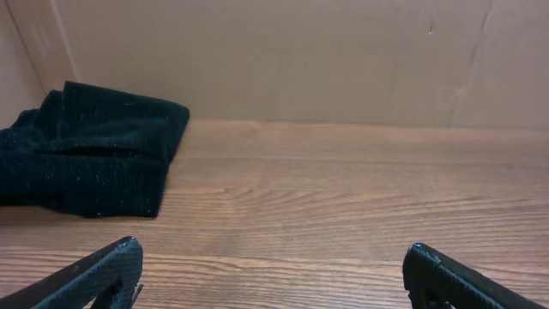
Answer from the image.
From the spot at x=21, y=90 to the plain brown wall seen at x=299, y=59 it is 57 cm.
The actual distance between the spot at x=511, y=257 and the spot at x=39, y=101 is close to 87 cm.
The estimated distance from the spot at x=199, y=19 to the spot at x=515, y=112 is 70 cm.
